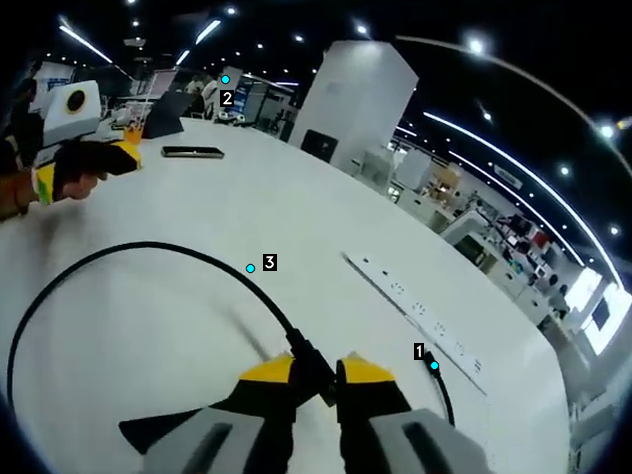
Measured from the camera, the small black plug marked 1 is 17.6 centimeters away.
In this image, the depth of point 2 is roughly 459.6 centimeters.
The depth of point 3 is 21.8 centimeters.
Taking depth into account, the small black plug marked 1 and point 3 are 22.1 centimeters apart.
